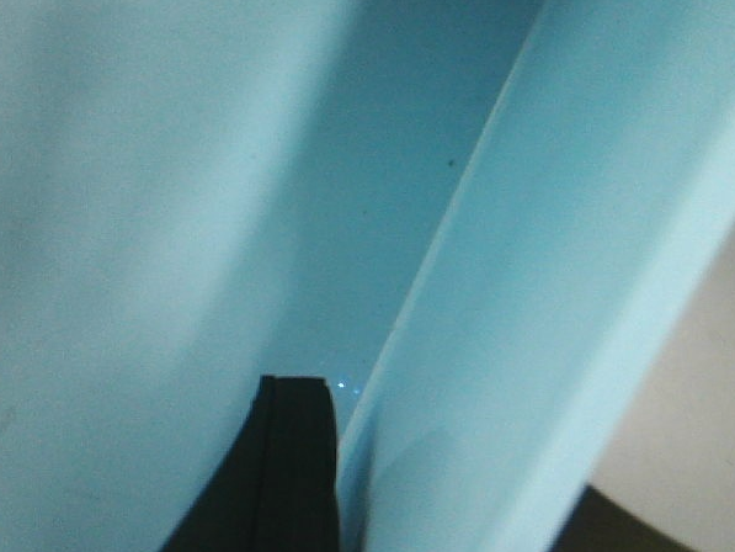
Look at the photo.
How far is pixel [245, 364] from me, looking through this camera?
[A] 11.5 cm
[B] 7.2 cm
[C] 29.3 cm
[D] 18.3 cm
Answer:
D
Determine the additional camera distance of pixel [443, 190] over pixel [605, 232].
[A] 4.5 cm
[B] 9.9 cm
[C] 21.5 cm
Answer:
B
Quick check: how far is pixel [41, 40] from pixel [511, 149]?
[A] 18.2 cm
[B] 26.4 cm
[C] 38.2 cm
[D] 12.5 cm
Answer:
D
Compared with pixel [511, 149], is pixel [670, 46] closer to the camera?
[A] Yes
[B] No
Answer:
A
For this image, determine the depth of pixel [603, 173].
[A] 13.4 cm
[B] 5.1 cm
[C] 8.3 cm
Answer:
C
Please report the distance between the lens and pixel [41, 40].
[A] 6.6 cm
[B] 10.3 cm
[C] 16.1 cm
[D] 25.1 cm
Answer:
C
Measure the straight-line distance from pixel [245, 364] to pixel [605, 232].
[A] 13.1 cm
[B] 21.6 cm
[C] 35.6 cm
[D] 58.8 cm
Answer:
A
